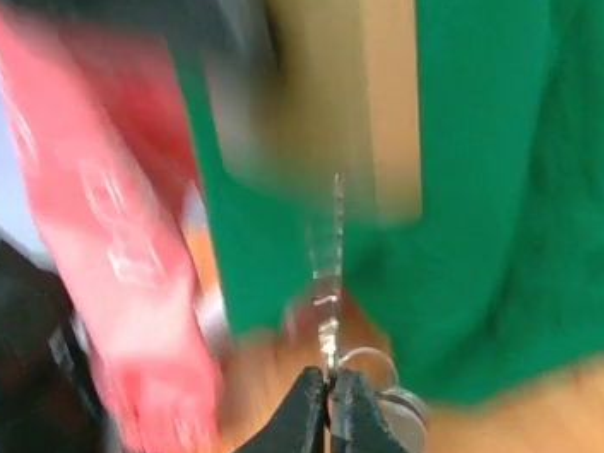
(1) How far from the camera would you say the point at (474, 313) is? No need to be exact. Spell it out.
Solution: forty-six centimetres
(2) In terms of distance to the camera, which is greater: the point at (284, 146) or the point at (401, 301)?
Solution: the point at (401, 301)
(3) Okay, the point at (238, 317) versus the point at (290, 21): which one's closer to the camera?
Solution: the point at (290, 21)
